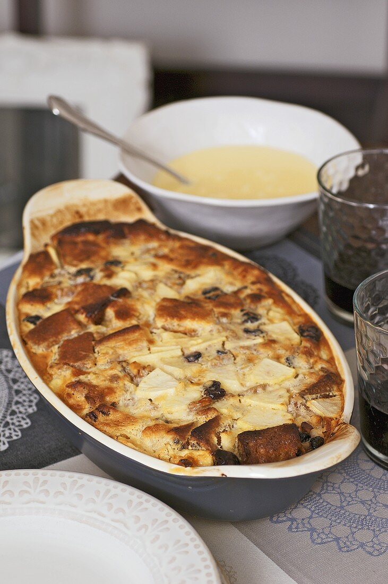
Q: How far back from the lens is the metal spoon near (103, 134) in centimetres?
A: around 83 centimeters
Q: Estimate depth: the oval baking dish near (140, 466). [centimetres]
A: around 56 centimeters
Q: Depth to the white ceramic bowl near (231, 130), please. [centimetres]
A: around 91 centimeters
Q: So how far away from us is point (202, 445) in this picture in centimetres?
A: around 56 centimeters
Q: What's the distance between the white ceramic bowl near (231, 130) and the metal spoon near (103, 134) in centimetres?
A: around 14 centimeters
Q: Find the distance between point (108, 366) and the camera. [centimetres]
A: around 62 centimeters
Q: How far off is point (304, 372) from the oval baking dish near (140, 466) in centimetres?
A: around 13 centimeters
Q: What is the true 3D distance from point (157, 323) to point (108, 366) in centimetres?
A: around 5 centimeters
